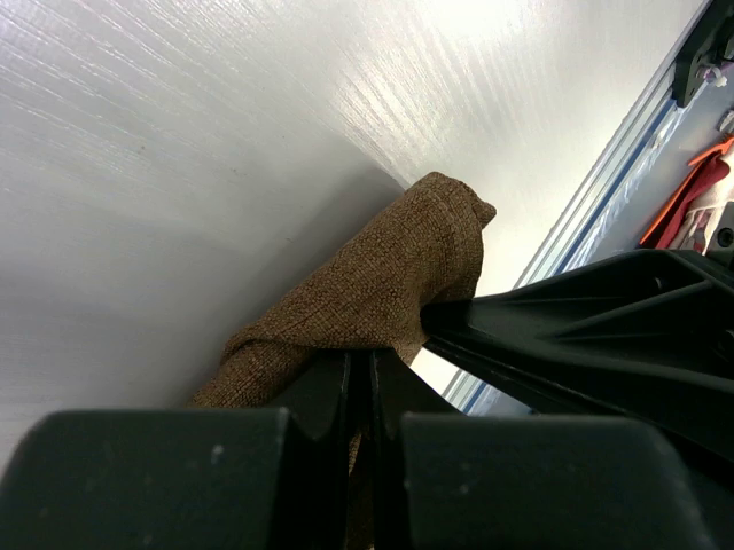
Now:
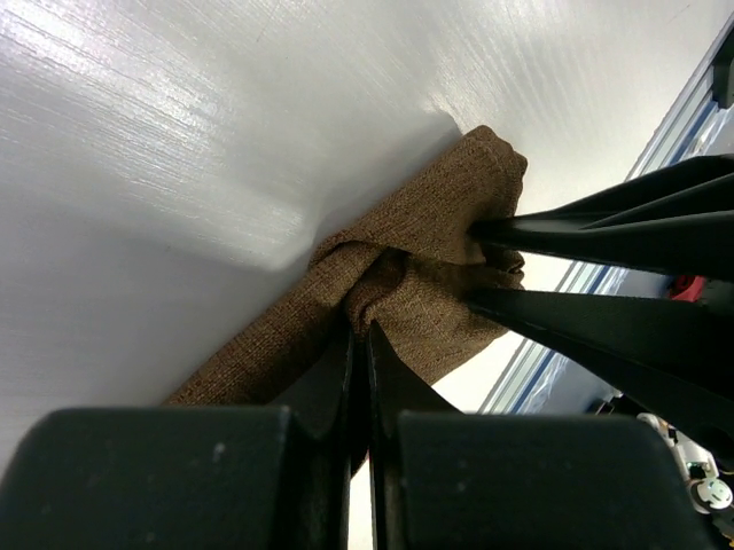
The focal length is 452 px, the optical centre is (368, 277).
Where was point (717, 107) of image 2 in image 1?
[675, 105]
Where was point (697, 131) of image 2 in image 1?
[657, 127]
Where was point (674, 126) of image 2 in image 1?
[639, 118]
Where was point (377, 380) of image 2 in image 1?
on the gripper
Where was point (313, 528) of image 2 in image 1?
on the gripper
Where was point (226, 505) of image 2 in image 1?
on the gripper
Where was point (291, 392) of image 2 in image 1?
on the gripper
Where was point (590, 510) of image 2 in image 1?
on the gripper
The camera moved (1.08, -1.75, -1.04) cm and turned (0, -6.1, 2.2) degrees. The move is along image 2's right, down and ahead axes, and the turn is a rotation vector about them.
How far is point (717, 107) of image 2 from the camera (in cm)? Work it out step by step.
Same point in image 1: (675, 105)
Lens distortion: small
With the camera's turn undone = (675, 105) rotated by (0, 6.1, -2.2) degrees = (743, 77)
Shift in y = 77 - 107 = -30 px
Pixels from centre = 77 - 277 = -200 px
Depth = (focal length × move down - pixels from centre × move ahead) / shift = (452 × (-1.75) - (-200) × (-1.04)) / (-30) = (-791 - 208) / (-30) = -999 / (-30) = 33.3 cm
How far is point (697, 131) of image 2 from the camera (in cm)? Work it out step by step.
Same point in image 1: (657, 127)
Lens distortion: small
With the camera's turn undone = (657, 127) rotated by (0, 6.1, -2.2) degrees = (723, 102)
Shift in y = 102 - 131 = -29 px
Pixels from centre = 102 - 277 = -175 px
Depth = (focal length × move down - pixels from centre × move ahead) / shift = (452 × (-1.75) - (-175) × (-1.04)) / (-29) = (-791 - 182) / (-29) = -973 / (-29) = 33.6 cm
